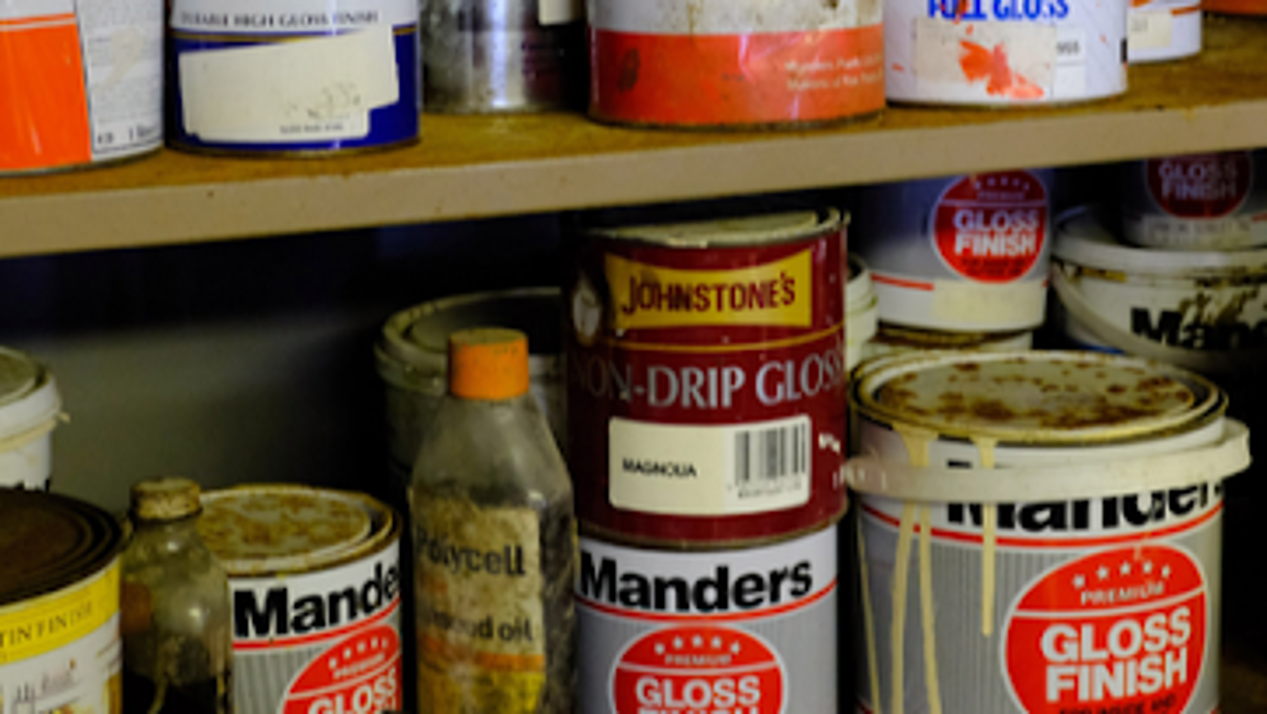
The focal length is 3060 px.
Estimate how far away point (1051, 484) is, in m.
1.435
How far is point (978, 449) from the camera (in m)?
1.447
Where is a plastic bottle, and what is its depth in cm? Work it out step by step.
Pixel: (491, 544)
Edges: (484, 330), (498, 712)
Span in pixels = √((498 − 484)² + (712 − 330)²) = 382 px
True span ≈ 17.4 cm
Distance = focal length × true span ÷ span in pixels = 3060 × 17.4 ÷ 382 = 139.4 cm
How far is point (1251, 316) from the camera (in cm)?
166.9
